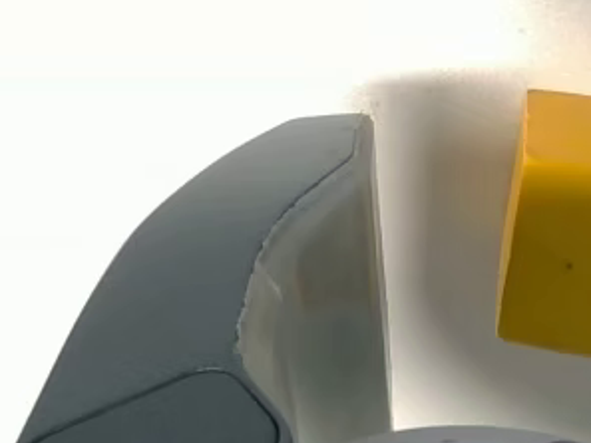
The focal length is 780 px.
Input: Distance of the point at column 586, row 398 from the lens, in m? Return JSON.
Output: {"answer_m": 0.203}
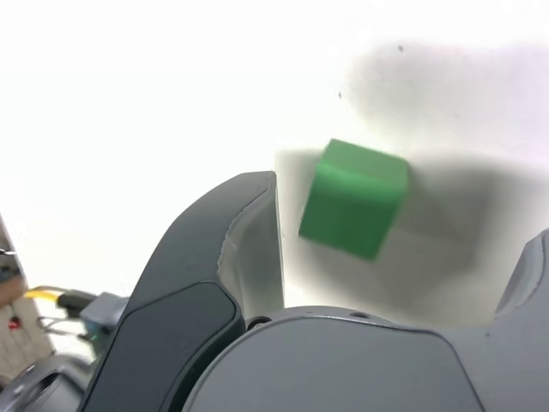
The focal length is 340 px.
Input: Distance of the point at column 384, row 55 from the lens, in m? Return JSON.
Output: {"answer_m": 0.153}
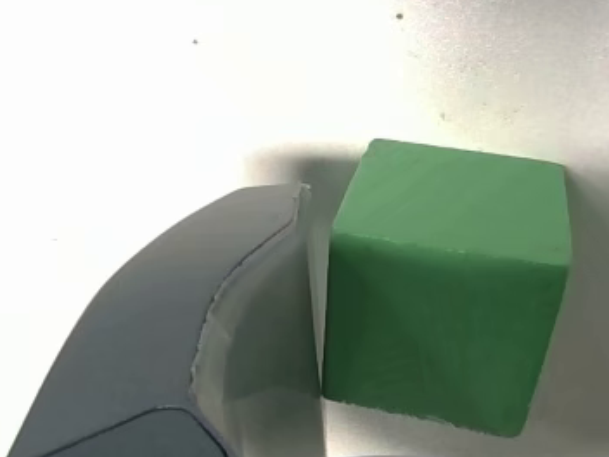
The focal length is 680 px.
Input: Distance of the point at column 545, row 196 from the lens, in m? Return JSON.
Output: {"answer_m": 0.122}
